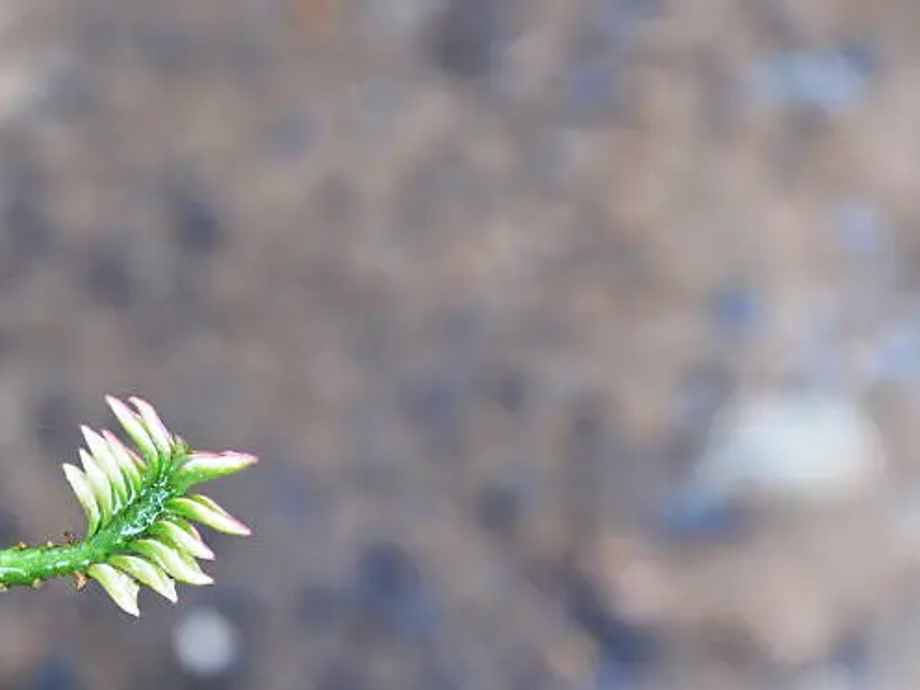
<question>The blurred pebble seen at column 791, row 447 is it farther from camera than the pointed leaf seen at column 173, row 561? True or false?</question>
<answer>True</answer>
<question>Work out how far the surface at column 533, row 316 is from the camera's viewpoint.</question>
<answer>36.1 centimeters</answer>
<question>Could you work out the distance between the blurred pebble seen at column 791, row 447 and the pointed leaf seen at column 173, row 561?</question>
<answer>18.5 centimeters</answer>
